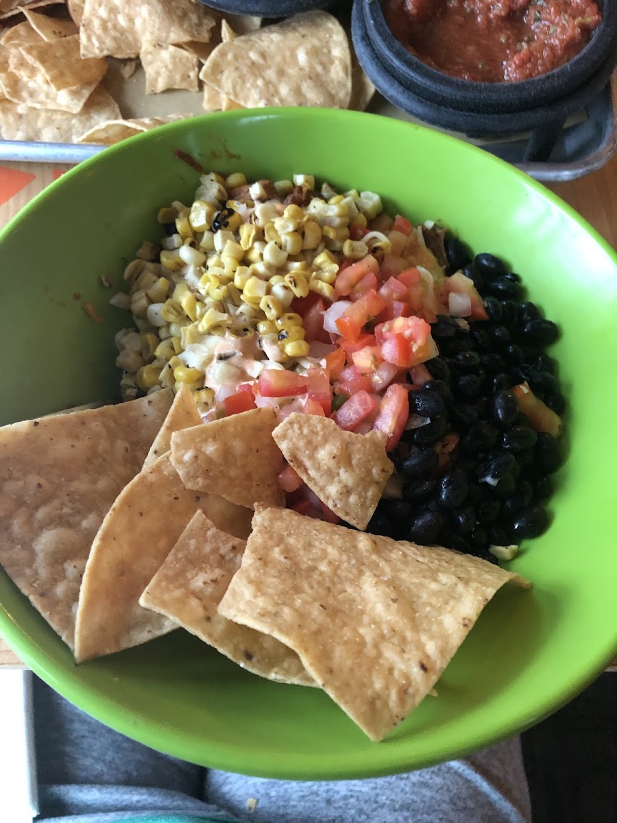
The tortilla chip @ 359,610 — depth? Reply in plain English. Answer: From where the picture was taken, the tortilla chip @ 359,610 is about 26.9 cm away.
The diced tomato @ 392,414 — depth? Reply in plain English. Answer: From where the picture was taken, the diced tomato @ 392,414 is about 30.2 cm away.
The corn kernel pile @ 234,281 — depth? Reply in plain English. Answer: From where the picture was taken, the corn kernel pile @ 234,281 is about 33.2 cm away.
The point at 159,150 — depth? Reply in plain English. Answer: From where the picture was taken, the point at 159,150 is about 33.6 cm away.
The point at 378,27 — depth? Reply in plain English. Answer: From where the picture was taken, the point at 378,27 is about 37.8 cm away.
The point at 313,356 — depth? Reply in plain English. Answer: From where the picture was taken, the point at 313,356 is about 33.0 cm away.
